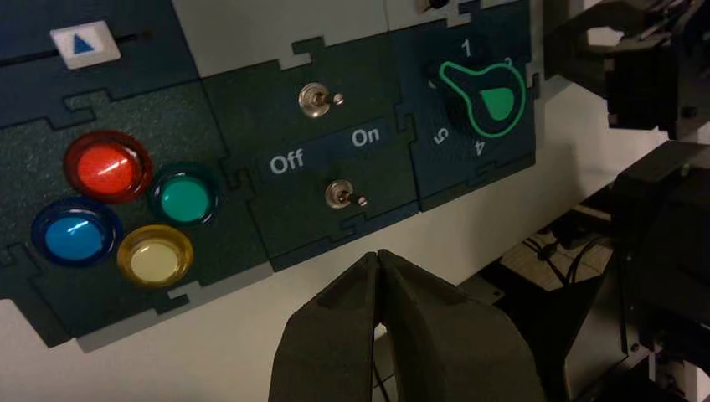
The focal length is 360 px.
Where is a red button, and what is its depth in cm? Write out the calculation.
Pixel: (107, 159)
Edges: (108, 131), (108, 202)
Size in the image = 202 - 131 = 71 px
True size ≈ 3.1 cm
Depth = focal length × true size / size in the image = 360 × 3.1 / 71 = 15.7 cm
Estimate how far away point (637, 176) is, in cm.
29.8
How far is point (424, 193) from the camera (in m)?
0.23
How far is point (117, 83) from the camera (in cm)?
15.2
